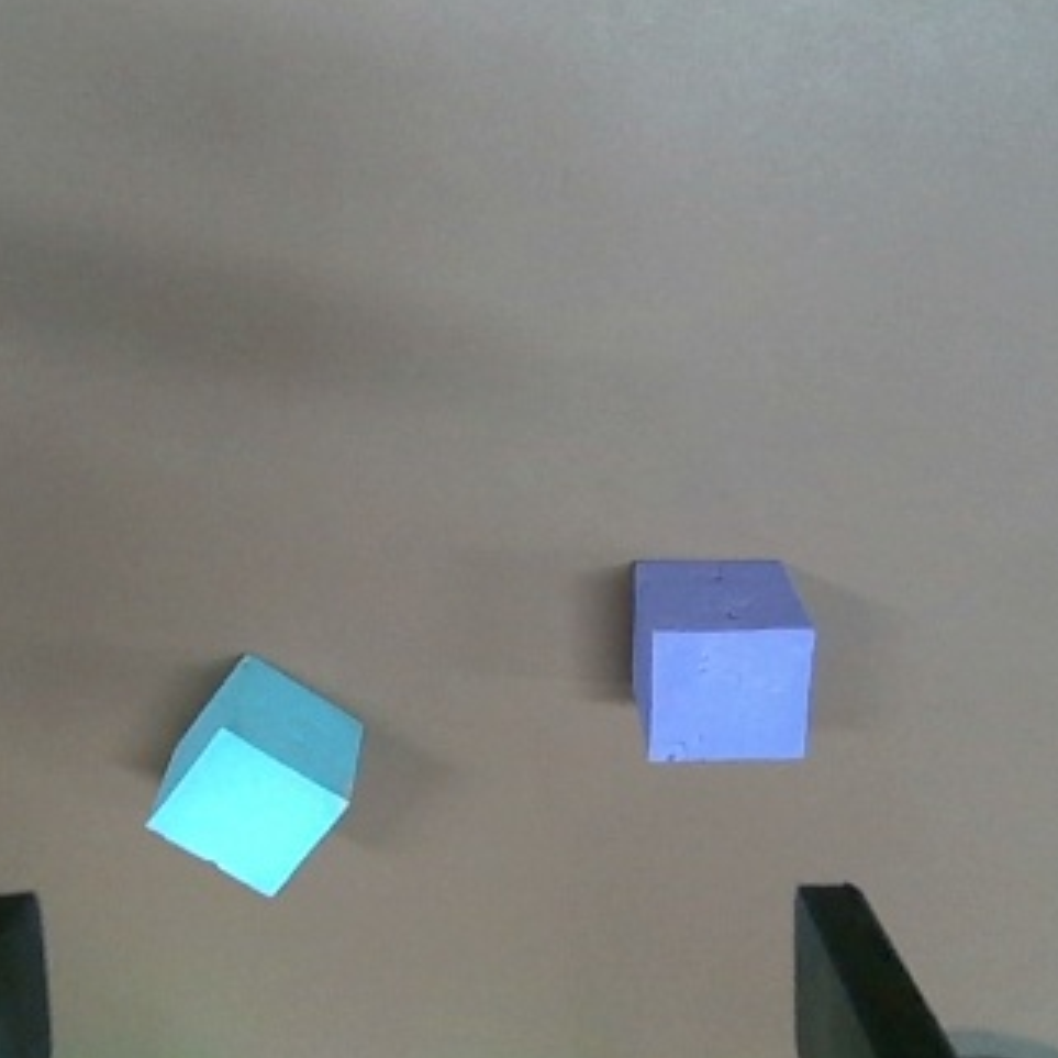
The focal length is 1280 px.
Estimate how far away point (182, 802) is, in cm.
50.7
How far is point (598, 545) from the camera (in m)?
0.53
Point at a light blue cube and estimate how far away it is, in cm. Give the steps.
Location: (262, 772)
Edge pixels: (211, 862), (313, 692)
Size in the image = √((313 − 211)² + (862 − 692)²) = 198 px
Physical size ≈ 8.0 cm
Distance from the camera = focal length × physical size ÷ size in the image = 1280 × 8.0 ÷ 198 = 51.7 cm
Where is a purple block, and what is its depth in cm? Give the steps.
Location: (723, 634)
Edge pixels: (723, 561), (723, 759)
Size in the image = 759 − 561 = 198 px
Physical size ≈ 7.9 cm
Distance from the camera = focal length × physical size ÷ size in the image = 1280 × 7.9 ÷ 198 = 51.1 cm
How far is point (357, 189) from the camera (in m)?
0.48
